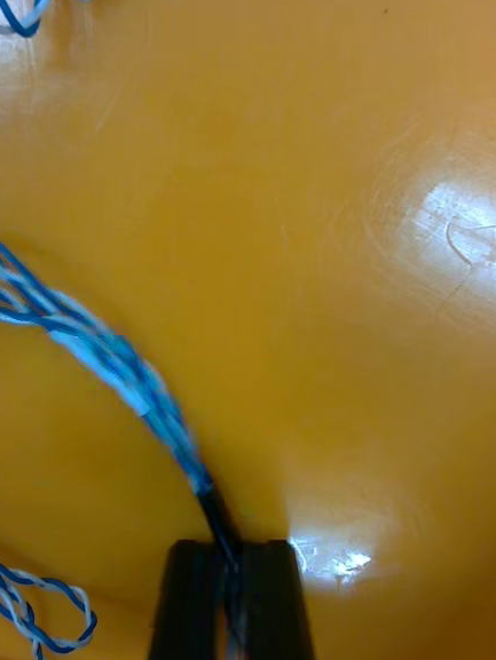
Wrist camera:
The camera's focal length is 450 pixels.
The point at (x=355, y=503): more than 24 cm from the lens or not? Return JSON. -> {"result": false}
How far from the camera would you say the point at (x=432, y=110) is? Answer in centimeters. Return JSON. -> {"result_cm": 8.0}
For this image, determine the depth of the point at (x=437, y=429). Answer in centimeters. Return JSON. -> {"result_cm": 9.8}
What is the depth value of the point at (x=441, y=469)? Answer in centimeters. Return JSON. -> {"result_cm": 10.1}
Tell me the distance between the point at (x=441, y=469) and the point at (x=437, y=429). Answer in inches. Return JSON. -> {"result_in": 0.4}
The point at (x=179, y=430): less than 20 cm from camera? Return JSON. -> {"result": true}
